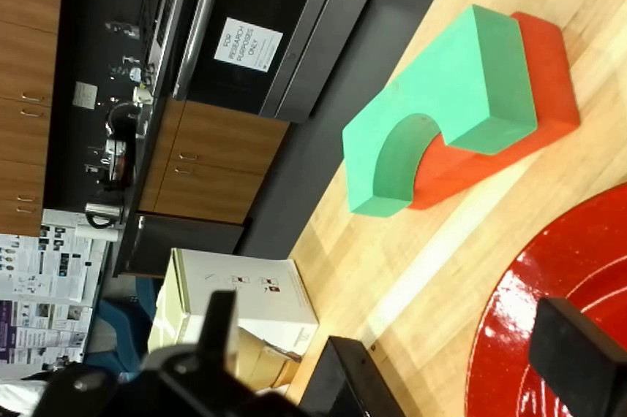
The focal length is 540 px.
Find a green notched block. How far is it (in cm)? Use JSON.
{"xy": [457, 94], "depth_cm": 31.3}
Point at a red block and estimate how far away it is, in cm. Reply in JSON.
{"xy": [453, 167], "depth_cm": 37.1}
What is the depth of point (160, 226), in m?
3.682
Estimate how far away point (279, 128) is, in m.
3.184
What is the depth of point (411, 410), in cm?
44.1
